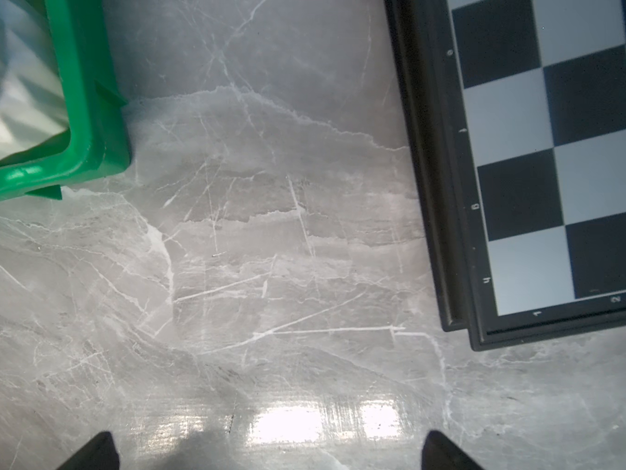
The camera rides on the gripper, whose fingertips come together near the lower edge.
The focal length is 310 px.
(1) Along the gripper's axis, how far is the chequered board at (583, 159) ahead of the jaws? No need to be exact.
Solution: 10 centimetres
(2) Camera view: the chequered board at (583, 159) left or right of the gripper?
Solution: Right
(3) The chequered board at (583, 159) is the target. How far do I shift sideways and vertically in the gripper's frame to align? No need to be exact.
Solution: Right: 15 centimetres; up: 7 centimetres
